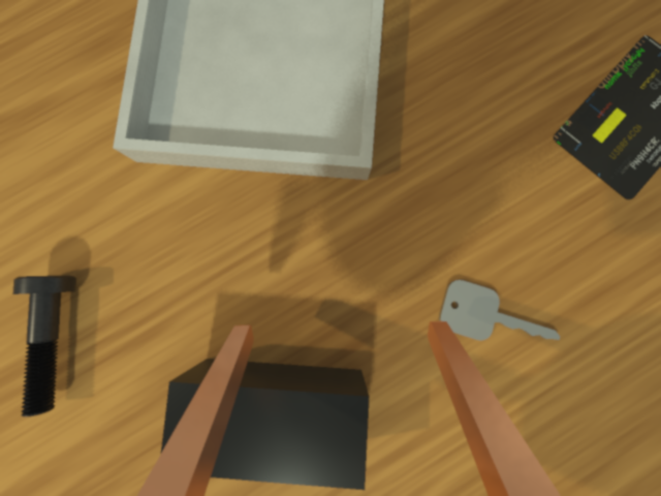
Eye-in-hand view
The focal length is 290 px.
(1) Is the tray at 253,86 at a shallower depth than the block at 286,424? (yes/no)
Solution: no
(2) Is the card at 621,123 at a shallower depth than the bolt at 41,338? (yes/no)
Solution: no
(3) Is point 440,350 at a shallower depth than the key at 481,313? (yes/no)
Solution: yes
(4) From where this photo was taken, how far away is point 331,323?
Solution: Around 0.155m.
(5) What's the distance from my viewpoint to point 635,309?
Solution: 0.153m.
